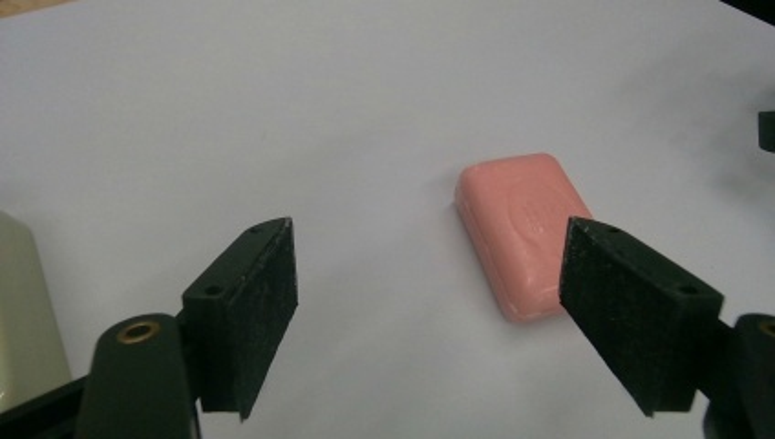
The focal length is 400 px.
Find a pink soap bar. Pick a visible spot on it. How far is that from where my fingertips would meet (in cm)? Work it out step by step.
Where the fingertips would meet: pixel (421, 246), depth ≈ 11.4 cm
Pink soap bar: pixel (518, 198), depth ≈ 18.3 cm
Ahead = object depth - fingertip depth = 18.3 - 11.4 = 6.9 cm
Right of the fingertips ≈ 5.0 cm
Down from the fingertips ≈ -1.7 cm
Total distance = √(ahead² + right² + down²) = √(6.9² + 5.0² + (-1.7)²) = 8.7 cm
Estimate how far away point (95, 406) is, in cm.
5.1
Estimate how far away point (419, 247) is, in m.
0.20
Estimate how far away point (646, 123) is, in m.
0.26
